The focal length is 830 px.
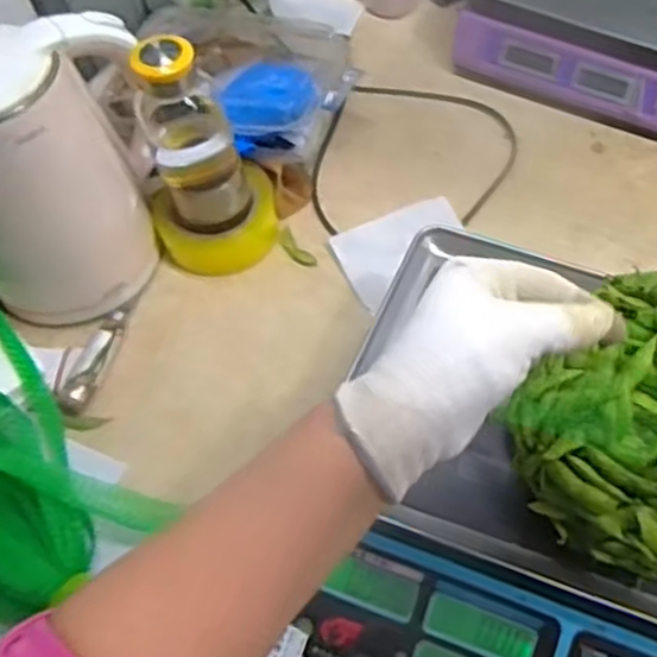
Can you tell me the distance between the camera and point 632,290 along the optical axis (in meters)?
0.527

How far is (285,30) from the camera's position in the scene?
0.874 meters

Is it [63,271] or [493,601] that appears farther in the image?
[63,271]

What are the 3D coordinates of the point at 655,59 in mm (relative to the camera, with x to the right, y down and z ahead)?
(338, -279, 795)

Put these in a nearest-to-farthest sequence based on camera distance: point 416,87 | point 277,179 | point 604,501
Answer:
point 604,501 < point 277,179 < point 416,87

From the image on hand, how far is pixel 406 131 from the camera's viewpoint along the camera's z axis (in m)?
0.882

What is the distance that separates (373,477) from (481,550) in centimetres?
22.9

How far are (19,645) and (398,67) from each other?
0.740m

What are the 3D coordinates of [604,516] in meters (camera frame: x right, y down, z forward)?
(0.158, 0.107, 0.468)

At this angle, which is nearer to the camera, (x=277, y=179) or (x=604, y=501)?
(x=604, y=501)

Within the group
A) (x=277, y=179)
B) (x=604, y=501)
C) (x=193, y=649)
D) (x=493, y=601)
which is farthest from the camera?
(x=277, y=179)

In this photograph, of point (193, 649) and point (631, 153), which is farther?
point (631, 153)

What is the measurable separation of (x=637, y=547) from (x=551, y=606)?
93mm

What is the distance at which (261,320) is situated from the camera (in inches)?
30.41

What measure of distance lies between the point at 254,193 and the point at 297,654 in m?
0.403

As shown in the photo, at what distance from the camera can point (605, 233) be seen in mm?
782

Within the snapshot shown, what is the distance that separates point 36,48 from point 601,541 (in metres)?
0.531

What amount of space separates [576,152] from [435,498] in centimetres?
43.4

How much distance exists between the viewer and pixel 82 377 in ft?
2.493

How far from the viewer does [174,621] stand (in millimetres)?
336

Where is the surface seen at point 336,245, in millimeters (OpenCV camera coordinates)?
(10, -83, 812)

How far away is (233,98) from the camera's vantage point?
30.85 inches

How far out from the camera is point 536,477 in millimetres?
501
